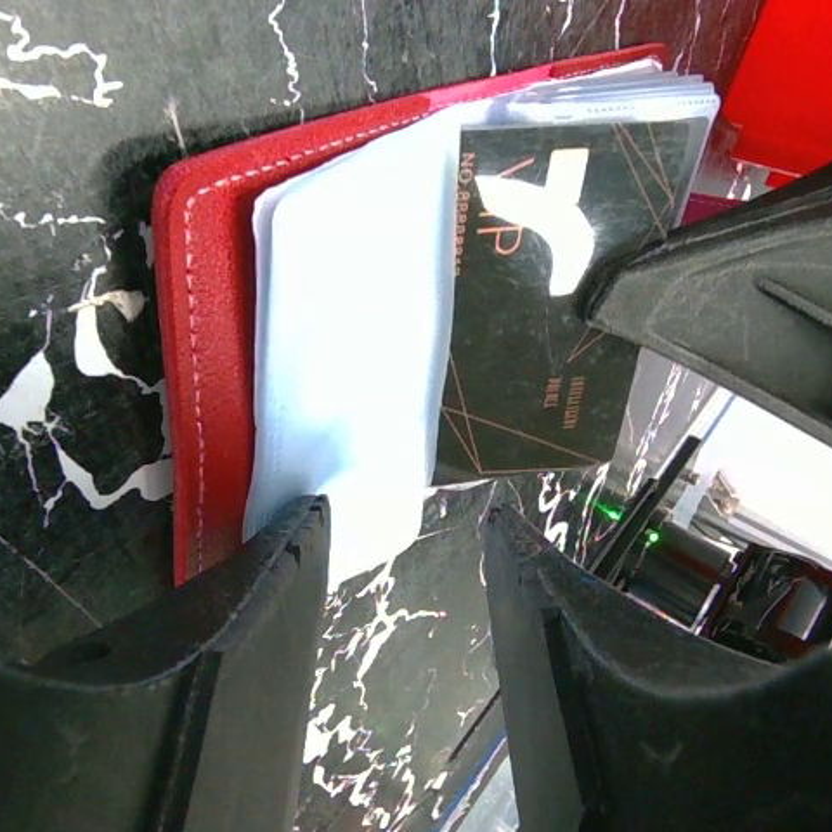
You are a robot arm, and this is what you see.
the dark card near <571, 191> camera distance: 0.152 metres
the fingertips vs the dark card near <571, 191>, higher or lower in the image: lower
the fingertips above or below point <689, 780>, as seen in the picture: above
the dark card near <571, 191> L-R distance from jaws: right: 0.035 metres
